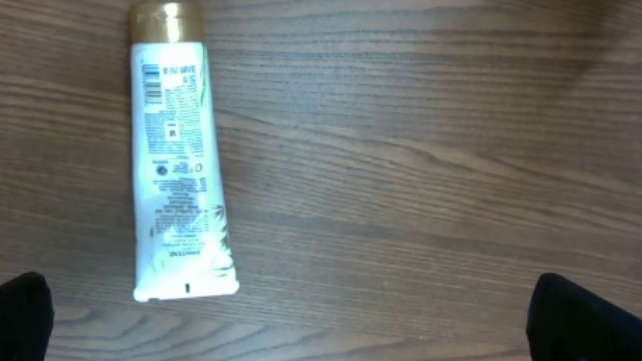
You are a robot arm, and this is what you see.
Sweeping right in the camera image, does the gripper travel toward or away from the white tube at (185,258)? Away from
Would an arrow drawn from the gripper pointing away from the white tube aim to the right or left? Right
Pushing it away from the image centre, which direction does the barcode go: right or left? Left
